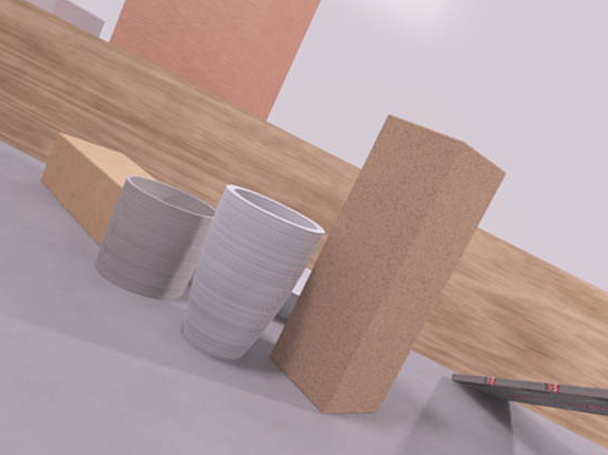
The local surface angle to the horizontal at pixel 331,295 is 90 degrees.
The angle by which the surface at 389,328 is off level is 90 degrees.
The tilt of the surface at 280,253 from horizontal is 88 degrees.
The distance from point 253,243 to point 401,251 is 3 inches.
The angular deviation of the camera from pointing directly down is 82 degrees.
